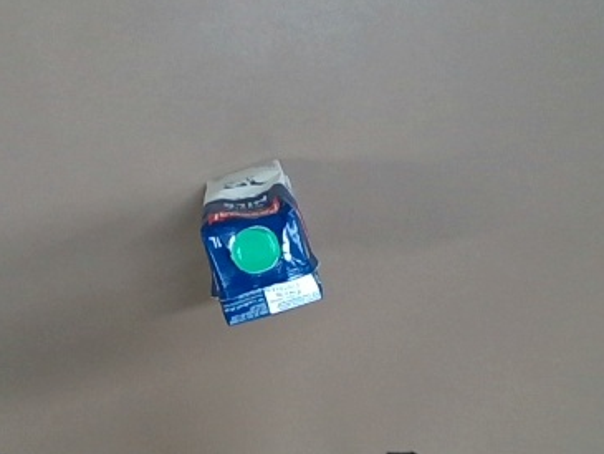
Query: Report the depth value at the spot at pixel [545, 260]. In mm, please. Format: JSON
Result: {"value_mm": 684}
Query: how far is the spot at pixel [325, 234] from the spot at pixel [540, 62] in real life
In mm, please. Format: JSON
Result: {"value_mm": 265}
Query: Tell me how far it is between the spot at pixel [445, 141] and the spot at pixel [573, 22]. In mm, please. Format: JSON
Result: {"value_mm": 162}
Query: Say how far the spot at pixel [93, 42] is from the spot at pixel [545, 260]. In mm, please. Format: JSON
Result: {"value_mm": 501}
